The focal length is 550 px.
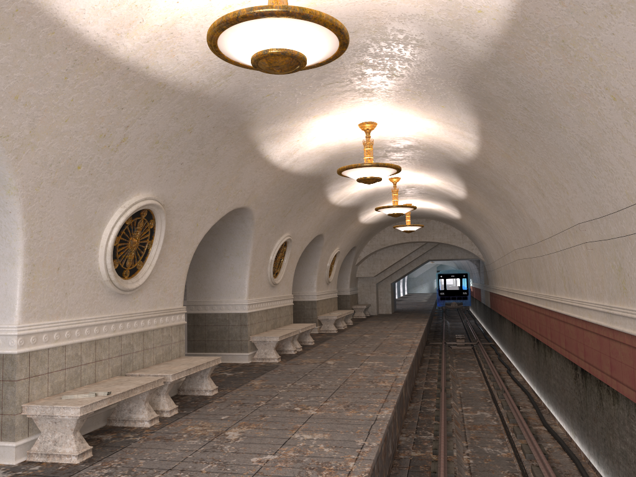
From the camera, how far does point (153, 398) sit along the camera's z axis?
21.7 ft

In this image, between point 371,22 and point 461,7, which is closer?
point 461,7

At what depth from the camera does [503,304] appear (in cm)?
1748

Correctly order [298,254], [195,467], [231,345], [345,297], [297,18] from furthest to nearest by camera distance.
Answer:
[345,297] > [298,254] > [231,345] > [195,467] > [297,18]

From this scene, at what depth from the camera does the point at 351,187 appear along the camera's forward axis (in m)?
13.3

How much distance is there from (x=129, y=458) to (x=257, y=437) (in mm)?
1241

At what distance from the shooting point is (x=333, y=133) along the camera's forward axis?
8.93 m

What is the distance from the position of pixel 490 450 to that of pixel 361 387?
242cm

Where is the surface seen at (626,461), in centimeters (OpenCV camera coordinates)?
(342, 248, 612)

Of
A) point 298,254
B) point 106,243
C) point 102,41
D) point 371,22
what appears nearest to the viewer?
point 102,41

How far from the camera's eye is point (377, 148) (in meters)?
10.3

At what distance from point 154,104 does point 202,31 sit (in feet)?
3.31

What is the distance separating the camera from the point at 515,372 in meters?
14.8

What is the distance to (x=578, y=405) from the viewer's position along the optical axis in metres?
8.28

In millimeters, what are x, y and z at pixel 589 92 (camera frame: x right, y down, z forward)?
(2110, -1131, 4277)

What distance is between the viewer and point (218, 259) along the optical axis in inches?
430

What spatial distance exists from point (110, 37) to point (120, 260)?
2.85 metres

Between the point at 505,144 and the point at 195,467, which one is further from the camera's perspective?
the point at 505,144

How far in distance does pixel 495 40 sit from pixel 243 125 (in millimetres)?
3527

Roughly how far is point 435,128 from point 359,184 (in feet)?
16.5

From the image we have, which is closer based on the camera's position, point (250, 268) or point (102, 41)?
point (102, 41)

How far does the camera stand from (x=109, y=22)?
4.28 metres

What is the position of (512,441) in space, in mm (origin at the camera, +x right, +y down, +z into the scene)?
(3216, 3360, 9125)
